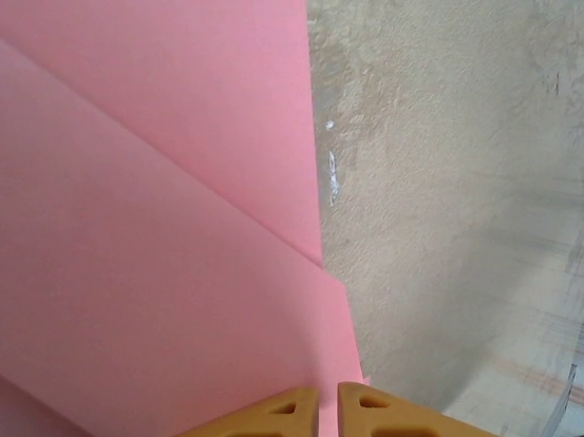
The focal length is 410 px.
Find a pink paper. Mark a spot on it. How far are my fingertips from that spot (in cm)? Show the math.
Where the fingertips would meet: at (324, 400), depth ≈ 9.4 cm
Pink paper: at (150, 311), depth ≈ 6.5 cm
Forward = object depth - fingertip depth = 6.5 - 9.4 = -2.9 cm
Right of the fingertips ≈ -2.8 cm
Down from the fingertips ≈ -2.4 cm
Distance = sqrt(forward^2 + right^2 + down^2) = sqrt((-2.9)^2 + (-2.8)^2 + (-2.4)^2) = 4.7 cm
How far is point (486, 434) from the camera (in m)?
0.067
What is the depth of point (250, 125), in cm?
7.4
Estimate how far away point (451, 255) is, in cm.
16.1
